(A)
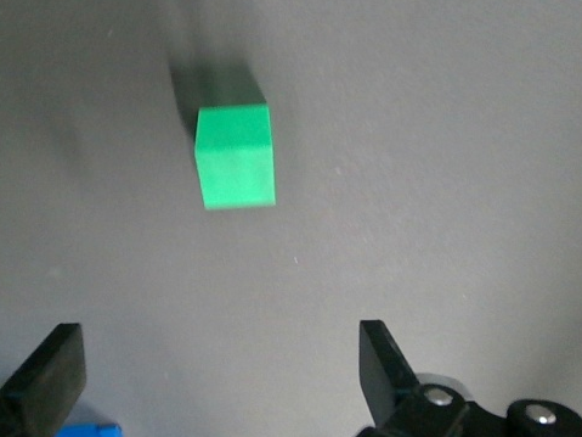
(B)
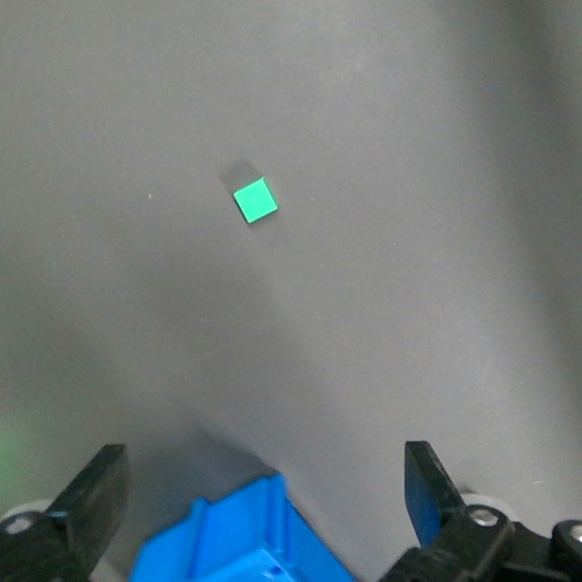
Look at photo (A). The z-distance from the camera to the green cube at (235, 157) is 21.4 centimeters.
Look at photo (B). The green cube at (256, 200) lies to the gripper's left.
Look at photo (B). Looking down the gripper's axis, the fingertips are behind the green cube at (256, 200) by 35.2 centimeters.
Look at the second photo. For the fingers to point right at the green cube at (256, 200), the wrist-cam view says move up.
